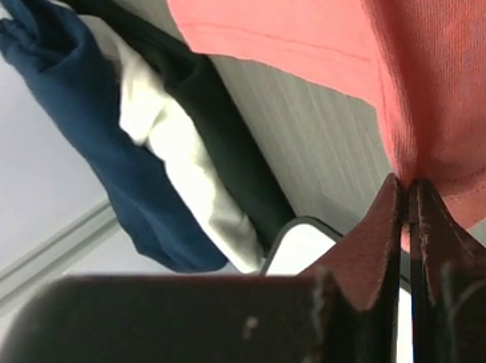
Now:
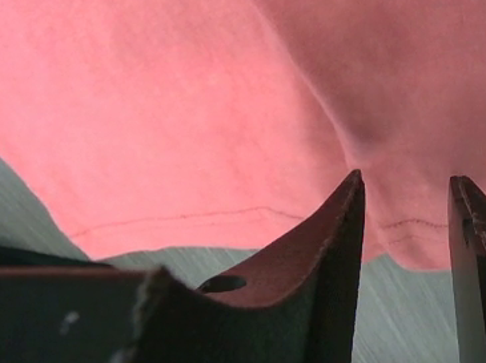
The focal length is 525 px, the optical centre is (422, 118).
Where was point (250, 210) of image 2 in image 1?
[323, 48]
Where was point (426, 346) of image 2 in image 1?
hidden
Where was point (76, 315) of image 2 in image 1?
on the gripper
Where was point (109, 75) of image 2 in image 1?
out of view
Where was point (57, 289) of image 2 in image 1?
on the gripper
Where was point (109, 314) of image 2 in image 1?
on the gripper
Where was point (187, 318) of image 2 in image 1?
on the gripper
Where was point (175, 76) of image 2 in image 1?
out of view
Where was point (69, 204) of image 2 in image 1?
out of view
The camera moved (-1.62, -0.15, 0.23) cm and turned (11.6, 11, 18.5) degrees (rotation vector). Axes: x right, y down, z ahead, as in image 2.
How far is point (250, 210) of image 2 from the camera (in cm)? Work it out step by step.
Match in image 1: (323, 48)
Lens distortion: small
Without the rotation = (323, 48) rotated by (-11.6, -11, -18.5) degrees = (214, 206)
Disparity in x = 214 - 250 = -36 px
Pixels from centre = 214 - 422 = -208 px
Depth = (focal length * move right - pixels from centre * move ahead) / disparity = (525 * (-1.62) - (-208) * 0.23) / (-36) = (-850.5 - (-47.84)) / (-36) = -802.66 / (-36) = 22.3 cm
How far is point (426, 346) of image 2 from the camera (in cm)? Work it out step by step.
Match in image 1: hidden, so can't triangulate
Estimated depth ~ 25.3 cm
